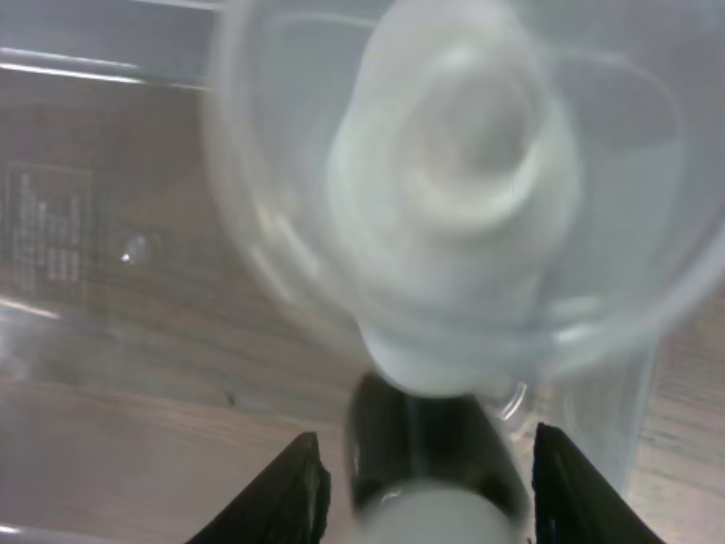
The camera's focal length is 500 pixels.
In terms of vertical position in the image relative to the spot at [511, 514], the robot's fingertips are further up.
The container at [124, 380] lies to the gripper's left.
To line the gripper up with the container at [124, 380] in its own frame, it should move 4.2 inches left and 1.6 inches down.
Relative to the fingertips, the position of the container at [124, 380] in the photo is higher.
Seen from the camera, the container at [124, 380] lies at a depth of 7.3 inches.
